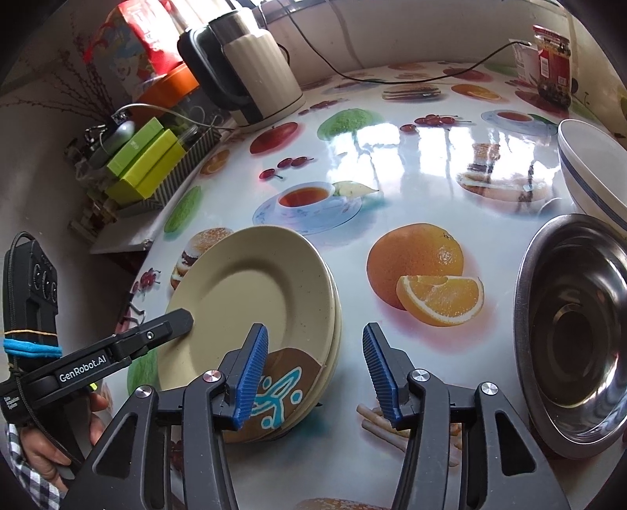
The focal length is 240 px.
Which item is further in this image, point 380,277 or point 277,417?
point 380,277

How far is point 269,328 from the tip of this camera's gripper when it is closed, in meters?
0.028

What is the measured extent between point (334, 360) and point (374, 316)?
0.141 feet

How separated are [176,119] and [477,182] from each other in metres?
0.630

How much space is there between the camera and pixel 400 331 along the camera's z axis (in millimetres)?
130

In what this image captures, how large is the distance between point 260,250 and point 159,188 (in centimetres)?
35.8

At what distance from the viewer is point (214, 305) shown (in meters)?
0.166

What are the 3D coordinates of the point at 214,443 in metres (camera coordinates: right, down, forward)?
(-0.026, 0.047, 0.047)

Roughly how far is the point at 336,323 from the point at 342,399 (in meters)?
0.050

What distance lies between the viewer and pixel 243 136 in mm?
393

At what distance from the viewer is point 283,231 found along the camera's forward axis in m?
0.154

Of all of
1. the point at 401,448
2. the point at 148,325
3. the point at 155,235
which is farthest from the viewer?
the point at 155,235

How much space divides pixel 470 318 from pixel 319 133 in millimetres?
279

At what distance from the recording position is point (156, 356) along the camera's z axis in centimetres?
20.0

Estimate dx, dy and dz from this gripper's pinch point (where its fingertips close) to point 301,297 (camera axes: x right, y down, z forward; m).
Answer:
(-0.008, -0.019, 0.002)

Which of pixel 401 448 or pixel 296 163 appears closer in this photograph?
pixel 401 448

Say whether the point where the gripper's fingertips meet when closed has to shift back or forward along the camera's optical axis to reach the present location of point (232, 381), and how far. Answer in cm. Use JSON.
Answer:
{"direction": "back", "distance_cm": 5.4}

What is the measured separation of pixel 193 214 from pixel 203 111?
1.247 ft

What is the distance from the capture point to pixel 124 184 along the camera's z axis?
1.172 ft

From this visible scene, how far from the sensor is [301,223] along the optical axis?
0.207 m

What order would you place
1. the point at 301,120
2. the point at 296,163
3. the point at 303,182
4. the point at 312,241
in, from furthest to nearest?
the point at 301,120 → the point at 296,163 → the point at 303,182 → the point at 312,241

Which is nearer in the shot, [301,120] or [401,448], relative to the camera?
[401,448]

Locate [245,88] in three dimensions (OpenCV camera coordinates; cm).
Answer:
(-11.4, -29.7, 30.9)

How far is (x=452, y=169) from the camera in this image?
0.565 feet

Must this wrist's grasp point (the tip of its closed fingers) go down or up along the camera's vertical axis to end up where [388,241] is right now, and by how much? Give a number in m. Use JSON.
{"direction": "up", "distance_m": 0.054}

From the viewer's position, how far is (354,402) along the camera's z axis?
0.391 ft

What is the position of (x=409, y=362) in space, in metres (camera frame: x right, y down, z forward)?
(0.038, 0.038, 0.084)
